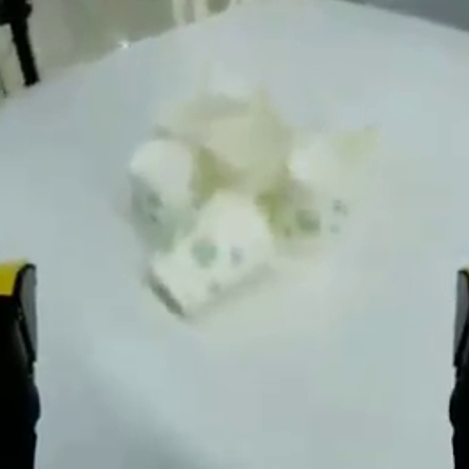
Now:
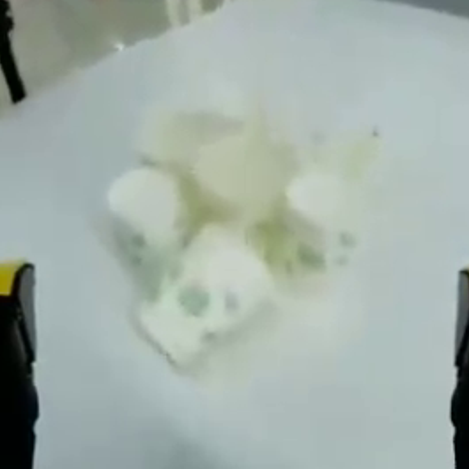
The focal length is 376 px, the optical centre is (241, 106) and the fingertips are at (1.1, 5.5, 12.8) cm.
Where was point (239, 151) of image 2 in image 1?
[247, 129]
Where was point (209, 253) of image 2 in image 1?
[219, 214]
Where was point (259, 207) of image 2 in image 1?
[263, 180]
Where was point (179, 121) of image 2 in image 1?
[194, 100]
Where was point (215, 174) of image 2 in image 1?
[225, 147]
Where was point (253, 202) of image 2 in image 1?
[259, 174]
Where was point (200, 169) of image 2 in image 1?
[213, 142]
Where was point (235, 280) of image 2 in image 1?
[241, 238]
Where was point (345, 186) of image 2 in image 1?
[343, 168]
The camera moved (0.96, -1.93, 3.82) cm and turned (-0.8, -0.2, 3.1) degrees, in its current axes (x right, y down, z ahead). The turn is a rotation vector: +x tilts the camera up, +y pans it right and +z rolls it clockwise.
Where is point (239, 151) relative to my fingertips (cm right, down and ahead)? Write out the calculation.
In image 1: (247, 129)
Lens distortion: small
Without the rotation = (247, 129) rotated by (0.8, 0.2, -3.1) degrees = (249, 123)
Parallax in y = 123 - 151 = -28 px
Pixels from centre = 123 - 106 = 17 px
Depth = (focal length * move down - pixels from centre * move ahead) / parallax = (376 * (-1.93) - 17 * 3.82) / (-28) = (-725.68 - 64.94) / (-28) = -790.62 / (-28) = 28.2 cm
Right of the camera = (x - centre x) * depth / focal length = (239 - 241) * 28.2 / 376 = -0.1 cm
Down from the camera = (y - centre y) * depth / focal length = (151 - 106) * 28.2 / 376 = 3.4 cm
Offset = (right, down, depth) - fingertips = (-0.1, 3.4, 28.2) - (1.1, 5.5, 12.8) = (-1.2, -2.1, 15.4) cm
Between the fingers? no
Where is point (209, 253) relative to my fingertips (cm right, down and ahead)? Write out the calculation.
In image 1: (219, 214)
Lens distortion: too large to triangulate
Depth ≈ 22.3 cm
Right of the camera ≈ -2.0 cm
Down from the camera ≈ 9.3 cm
Offset = (right, down, depth) - fingertips = (-2.0, 9.3, 22.3) - (1.1, 5.5, 12.8) = (-3.1, 3.8, 9.5) cm
Between the fingers? no
